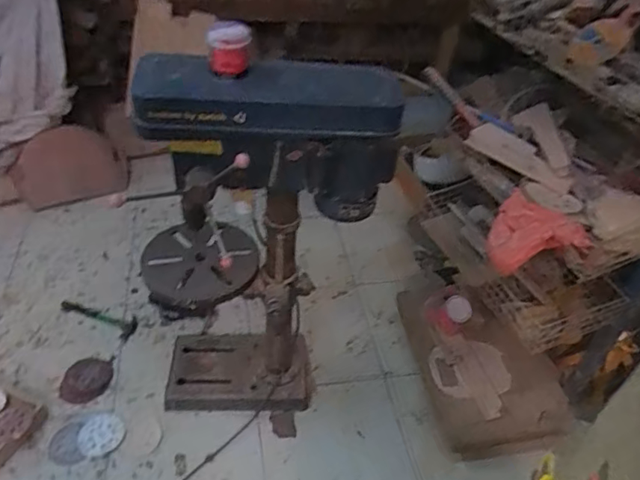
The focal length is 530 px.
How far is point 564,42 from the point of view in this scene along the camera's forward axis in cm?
93.7

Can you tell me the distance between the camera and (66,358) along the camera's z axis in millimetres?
1605

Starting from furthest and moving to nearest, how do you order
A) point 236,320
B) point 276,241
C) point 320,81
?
point 236,320, point 276,241, point 320,81

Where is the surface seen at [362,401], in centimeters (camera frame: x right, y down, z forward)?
(12.2, 46.8, 152.2)

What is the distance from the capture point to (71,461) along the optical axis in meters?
1.340

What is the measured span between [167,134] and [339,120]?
311mm

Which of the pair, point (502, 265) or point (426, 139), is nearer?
point (502, 265)

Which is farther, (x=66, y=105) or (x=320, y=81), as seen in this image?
(x=66, y=105)

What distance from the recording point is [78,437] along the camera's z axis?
4.537 ft

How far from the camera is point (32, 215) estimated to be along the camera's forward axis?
2073 mm

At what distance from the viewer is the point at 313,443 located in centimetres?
143.2

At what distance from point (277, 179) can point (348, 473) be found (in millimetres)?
811

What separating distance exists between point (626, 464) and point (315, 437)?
112.0 cm

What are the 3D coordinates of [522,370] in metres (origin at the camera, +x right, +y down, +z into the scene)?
(0.543, 0.349, 1.409)

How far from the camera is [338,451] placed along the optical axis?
1412 millimetres

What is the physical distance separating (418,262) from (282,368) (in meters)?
0.647

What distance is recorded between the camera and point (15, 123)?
2042 mm

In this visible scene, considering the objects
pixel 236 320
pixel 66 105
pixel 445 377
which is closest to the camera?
pixel 445 377

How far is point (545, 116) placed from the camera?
1221 mm

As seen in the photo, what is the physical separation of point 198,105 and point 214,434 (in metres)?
0.919

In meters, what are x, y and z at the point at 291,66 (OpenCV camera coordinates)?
(-0.050, -0.308, 0.939)

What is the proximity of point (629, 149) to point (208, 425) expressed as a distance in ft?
4.624

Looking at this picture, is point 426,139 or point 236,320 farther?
point 426,139
